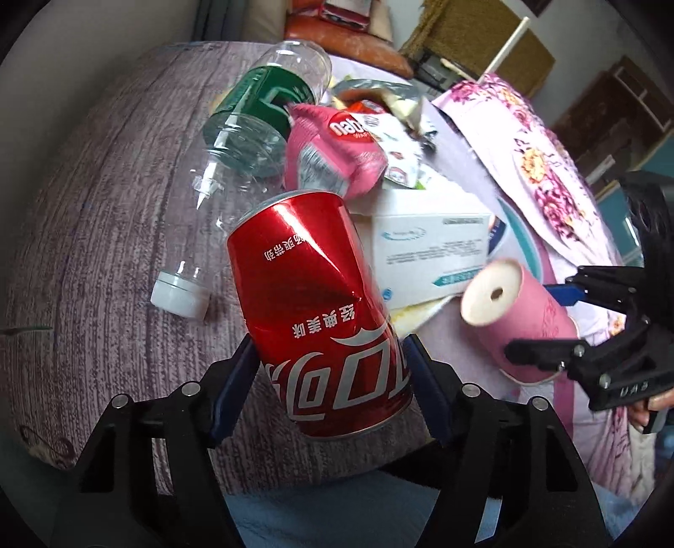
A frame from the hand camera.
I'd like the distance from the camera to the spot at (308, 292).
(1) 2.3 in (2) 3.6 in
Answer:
2
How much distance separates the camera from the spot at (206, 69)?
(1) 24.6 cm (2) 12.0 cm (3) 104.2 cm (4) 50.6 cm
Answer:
1
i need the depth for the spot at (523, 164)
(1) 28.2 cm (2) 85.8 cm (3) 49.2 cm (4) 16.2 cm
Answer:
3
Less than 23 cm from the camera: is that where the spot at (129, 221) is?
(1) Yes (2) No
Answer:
1
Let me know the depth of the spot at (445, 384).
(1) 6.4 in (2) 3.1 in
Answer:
2
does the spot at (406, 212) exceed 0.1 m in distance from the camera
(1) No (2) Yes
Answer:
2
